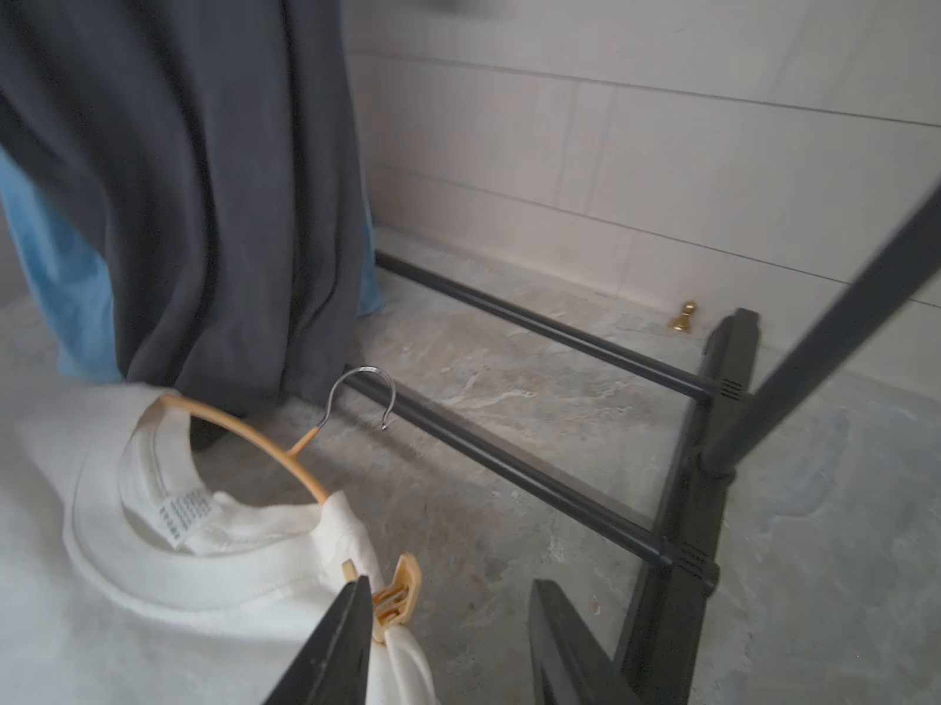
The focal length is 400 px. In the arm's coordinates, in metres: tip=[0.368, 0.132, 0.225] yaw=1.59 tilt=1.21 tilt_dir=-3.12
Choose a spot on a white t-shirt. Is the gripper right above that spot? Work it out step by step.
White t-shirt: pixel (103, 615)
Where the gripper would land: (454, 704)
Gap right in the picture: about -0.172 m
Gap up in the picture: about 0.022 m
Picture right, in the arm's axes = (cos(yaw), sin(yaw)) = (cos(1.59), sin(1.59)) = (-0.019, 1.000)
Picture up, in the arm's axes = (-sin(yaw), cos(yaw)) = (-1.000, -0.019)
Move = gap right * picture right + gap up * picture up = -0.172 * (-0.019, 1.000) + 0.022 * (-1.000, -0.019) = (-0.019, -0.172) m
Target = tip + move = (0.368, 0.132) + (-0.019, -0.172) = (0.349, -0.040) m
Distance to move = sqrt((-0.019)^2 + (-0.172)^2) = 0.173 m
Lined up (within 0.02 m)? 0.173 >= 0.02, so no
